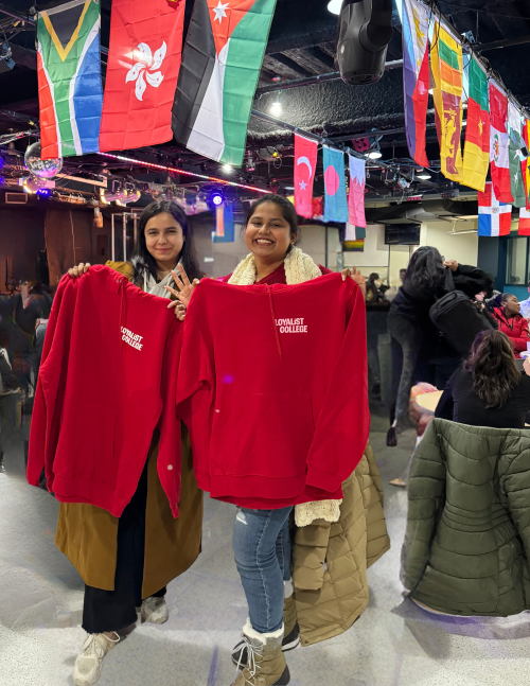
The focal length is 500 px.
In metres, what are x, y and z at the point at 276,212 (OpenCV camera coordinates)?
(0.04, -0.47, 1.79)

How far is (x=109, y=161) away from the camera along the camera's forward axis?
9047 mm

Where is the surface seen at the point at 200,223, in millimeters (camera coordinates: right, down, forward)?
(-1699, -3173, 13305)

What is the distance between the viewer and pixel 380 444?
4430 millimetres

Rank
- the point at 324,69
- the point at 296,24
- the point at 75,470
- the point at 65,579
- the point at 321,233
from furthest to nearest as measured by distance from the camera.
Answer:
1. the point at 321,233
2. the point at 324,69
3. the point at 296,24
4. the point at 65,579
5. the point at 75,470

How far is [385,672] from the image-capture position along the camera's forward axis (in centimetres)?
189

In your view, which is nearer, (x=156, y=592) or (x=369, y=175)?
(x=156, y=592)

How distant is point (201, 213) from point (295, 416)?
11912mm

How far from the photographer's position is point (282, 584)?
5.79ft

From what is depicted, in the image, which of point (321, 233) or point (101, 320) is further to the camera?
point (321, 233)

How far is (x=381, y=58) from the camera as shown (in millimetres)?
2271

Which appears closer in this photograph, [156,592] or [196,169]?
[156,592]

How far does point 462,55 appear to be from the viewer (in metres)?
3.32

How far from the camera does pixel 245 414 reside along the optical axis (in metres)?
1.65

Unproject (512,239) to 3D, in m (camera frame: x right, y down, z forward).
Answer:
(4.23, -1.78, 8.59)

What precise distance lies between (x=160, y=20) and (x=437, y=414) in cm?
216

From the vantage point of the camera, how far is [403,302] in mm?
3547

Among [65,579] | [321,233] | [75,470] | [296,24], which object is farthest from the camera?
[321,233]

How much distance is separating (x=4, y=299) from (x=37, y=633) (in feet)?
15.1

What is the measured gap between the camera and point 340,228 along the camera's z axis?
9773mm

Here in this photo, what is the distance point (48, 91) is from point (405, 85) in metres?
1.69

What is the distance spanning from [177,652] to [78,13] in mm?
2862

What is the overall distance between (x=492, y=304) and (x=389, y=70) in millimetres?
3033
